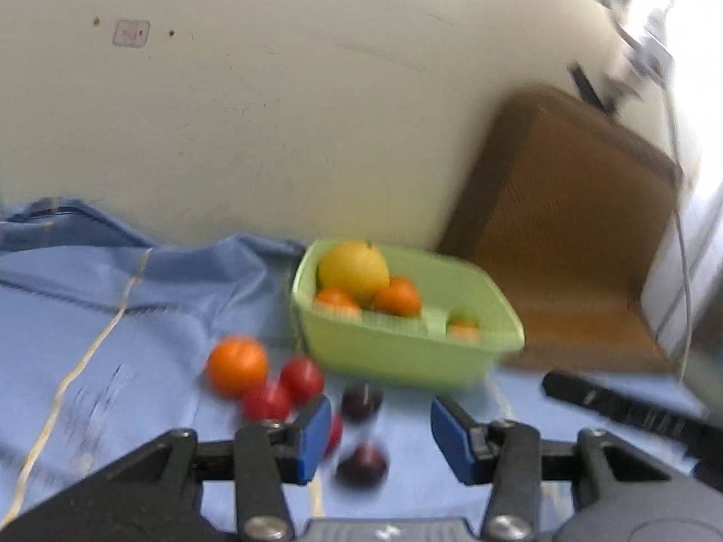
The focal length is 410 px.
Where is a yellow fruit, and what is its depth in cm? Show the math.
Pixel: (354, 267)
Opposite edges: (323, 256), (387, 285)
Size in pixels = sqrt((387 - 323)^2 + (285 - 256)^2) = 70 px
Actual size: about 6.2 cm
Depth = focal length * actual size / size in pixels = 410 * 6.2 / 70 = 36.3 cm
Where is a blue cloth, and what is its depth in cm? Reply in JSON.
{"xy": [67, 262], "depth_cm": 27.8}
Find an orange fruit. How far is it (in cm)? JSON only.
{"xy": [237, 364], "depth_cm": 23.0}
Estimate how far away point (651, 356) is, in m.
0.46
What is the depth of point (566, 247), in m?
0.46
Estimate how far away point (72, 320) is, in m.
0.24
